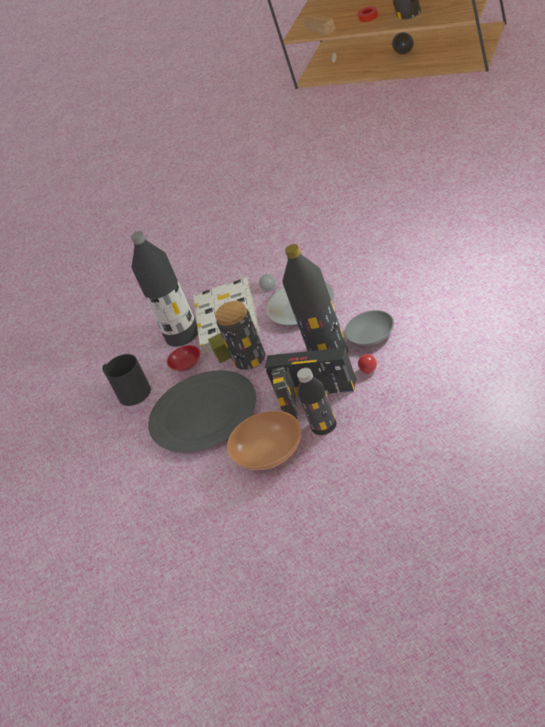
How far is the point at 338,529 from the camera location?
2329 millimetres

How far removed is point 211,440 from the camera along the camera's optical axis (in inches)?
102.69

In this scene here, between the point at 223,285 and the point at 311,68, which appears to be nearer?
the point at 223,285

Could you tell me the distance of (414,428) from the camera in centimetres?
247.0

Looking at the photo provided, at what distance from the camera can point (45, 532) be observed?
2.566 metres

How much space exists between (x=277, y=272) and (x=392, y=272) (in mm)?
309

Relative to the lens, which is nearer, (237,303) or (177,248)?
(237,303)

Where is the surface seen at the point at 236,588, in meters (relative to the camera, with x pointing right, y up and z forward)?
(-0.069, -0.432, 2.294)

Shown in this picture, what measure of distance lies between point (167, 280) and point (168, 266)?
0.109 ft

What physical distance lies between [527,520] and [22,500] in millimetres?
1127

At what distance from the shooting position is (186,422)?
8.822ft

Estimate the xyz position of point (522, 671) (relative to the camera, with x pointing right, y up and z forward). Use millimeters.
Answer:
(416, -511, 1982)

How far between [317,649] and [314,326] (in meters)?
0.760

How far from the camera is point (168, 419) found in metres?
2.711

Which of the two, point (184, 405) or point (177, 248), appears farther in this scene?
point (177, 248)

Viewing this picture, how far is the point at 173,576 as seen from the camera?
236.5 cm

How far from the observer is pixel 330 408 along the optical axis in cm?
251.3
